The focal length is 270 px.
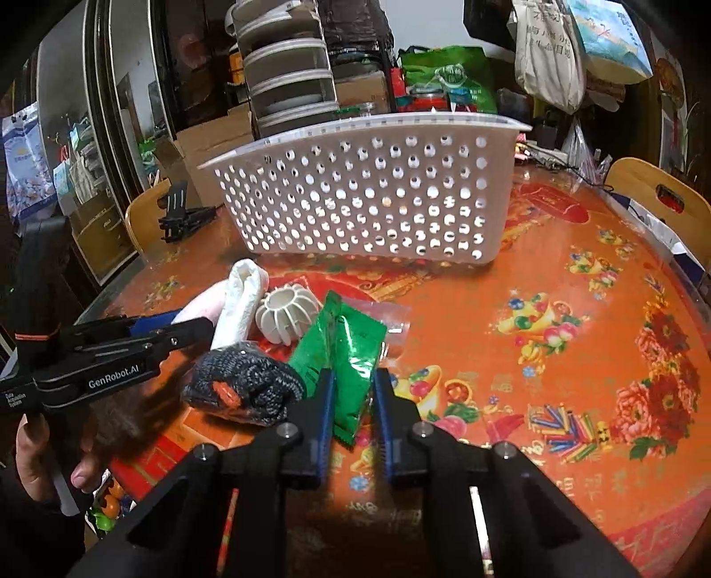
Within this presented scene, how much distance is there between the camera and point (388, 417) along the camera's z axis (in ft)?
0.288

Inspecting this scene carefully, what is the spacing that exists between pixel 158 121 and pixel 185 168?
4.497 ft

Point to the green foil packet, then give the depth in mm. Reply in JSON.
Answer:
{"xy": [351, 356], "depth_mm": 130}

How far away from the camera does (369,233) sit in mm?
223

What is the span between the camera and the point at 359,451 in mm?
127

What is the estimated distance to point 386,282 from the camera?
22.8 centimetres

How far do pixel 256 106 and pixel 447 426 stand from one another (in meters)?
0.836

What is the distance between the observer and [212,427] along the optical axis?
0.148 meters

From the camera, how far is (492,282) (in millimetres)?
205

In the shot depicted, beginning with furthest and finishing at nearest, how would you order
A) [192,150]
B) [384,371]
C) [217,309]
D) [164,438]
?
[192,150] → [217,309] → [164,438] → [384,371]

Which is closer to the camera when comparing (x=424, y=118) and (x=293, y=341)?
(x=293, y=341)

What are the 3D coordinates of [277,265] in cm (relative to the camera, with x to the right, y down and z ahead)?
(-8.1, -4.2, 28.4)

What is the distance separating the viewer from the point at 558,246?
22.8 centimetres

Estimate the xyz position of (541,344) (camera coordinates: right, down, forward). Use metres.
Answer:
(0.126, 0.026, 0.151)

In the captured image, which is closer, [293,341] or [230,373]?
[230,373]

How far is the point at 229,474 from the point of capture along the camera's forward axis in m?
0.063

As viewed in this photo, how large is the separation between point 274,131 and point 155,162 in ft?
4.723

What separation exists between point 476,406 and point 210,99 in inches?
59.15
